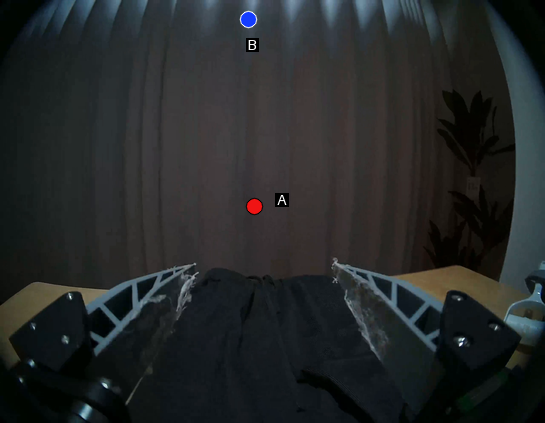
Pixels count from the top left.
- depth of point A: 110.1 centimeters
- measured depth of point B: 96.4 centimeters
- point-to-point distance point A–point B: 102.0 centimeters
